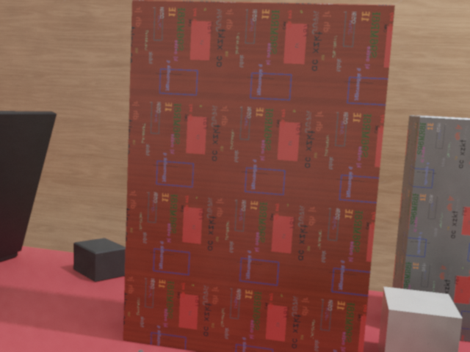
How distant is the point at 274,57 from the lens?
40.4 cm

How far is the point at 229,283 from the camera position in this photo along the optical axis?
0.43 m

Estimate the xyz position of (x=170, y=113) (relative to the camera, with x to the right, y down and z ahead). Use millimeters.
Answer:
(-52, -50, 425)

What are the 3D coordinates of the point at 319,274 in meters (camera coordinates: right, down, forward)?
(0.066, 0.077, 0.418)

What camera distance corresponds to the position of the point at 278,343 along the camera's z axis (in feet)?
1.41

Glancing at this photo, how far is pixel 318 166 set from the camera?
1.336ft

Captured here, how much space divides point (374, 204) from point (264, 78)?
0.13 metres

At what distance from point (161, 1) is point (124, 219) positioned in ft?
1.91

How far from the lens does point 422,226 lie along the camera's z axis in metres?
0.49

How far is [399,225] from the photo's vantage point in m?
0.54

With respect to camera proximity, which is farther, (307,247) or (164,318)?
(164,318)

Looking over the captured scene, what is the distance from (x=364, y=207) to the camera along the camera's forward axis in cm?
40.4

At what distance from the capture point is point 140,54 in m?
0.42

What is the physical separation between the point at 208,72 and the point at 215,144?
5.6cm

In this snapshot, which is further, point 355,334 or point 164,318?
point 164,318

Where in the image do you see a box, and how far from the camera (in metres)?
(253, 173), 0.418 metres

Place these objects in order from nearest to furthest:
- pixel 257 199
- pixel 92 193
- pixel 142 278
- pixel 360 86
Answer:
pixel 360 86, pixel 257 199, pixel 142 278, pixel 92 193

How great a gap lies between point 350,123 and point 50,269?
41.5 cm
